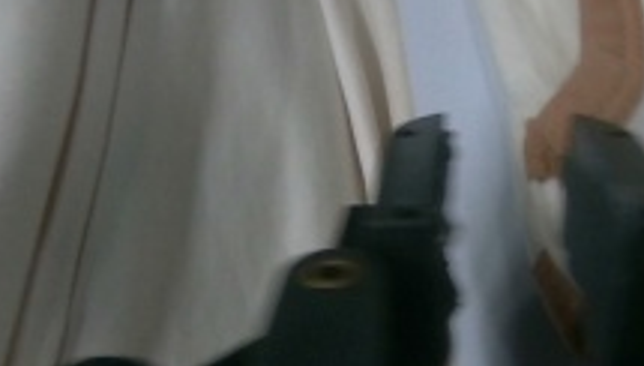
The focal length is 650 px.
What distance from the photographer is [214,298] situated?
154 mm

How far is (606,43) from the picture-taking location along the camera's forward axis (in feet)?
0.400

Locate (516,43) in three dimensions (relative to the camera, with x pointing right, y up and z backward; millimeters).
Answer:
(41, 29, -132)

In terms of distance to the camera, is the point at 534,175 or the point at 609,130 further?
the point at 534,175

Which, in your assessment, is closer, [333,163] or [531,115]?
[531,115]

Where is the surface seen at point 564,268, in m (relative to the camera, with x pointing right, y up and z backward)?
(0.044, -0.016, -0.113)

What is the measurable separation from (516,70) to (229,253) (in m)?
0.077

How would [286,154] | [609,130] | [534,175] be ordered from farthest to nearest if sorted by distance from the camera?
[286,154] → [534,175] → [609,130]

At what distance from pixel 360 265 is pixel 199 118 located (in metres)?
0.100

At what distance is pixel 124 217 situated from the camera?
148mm

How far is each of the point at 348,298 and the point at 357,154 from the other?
0.358ft

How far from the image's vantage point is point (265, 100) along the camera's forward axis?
0.565 ft

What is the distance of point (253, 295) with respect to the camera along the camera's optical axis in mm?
157

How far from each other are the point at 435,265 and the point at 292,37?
119 millimetres

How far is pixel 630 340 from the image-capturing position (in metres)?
0.072

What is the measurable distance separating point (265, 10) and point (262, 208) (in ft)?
0.184

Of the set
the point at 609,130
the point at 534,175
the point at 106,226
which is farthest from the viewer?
the point at 106,226

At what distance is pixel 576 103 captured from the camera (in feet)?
0.372

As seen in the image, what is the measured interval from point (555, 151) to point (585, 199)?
2.4 cm

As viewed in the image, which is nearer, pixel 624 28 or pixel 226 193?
pixel 624 28

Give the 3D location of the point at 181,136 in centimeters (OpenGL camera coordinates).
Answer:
(-3.2, 1.1, -16.0)

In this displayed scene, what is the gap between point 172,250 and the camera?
0.152 metres

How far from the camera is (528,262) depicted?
0.386 ft
